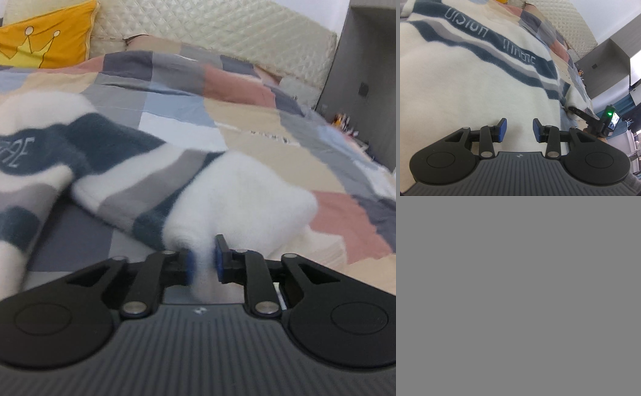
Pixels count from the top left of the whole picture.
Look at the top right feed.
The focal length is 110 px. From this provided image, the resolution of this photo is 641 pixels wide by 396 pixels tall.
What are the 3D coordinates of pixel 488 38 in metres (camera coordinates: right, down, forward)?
(-0.082, -0.146, 0.257)

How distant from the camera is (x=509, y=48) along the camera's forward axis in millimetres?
306

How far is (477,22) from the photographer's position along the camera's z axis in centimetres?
25.1

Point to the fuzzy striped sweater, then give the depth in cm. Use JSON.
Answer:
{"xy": [463, 72], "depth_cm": 16.2}

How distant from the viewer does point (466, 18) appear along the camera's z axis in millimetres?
222

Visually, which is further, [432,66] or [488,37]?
[488,37]

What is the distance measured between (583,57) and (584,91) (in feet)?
2.154

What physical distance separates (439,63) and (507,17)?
0.577 metres

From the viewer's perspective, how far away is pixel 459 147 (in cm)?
6.2

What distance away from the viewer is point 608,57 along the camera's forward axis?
1.302m

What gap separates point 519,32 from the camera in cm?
38.8

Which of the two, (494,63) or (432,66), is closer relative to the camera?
(432,66)

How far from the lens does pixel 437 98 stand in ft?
0.390

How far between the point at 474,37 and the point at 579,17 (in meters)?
1.238

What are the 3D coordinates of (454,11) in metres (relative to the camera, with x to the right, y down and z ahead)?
(-0.166, -0.211, 0.187)

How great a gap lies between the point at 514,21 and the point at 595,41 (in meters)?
1.193

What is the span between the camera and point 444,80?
0.134 meters
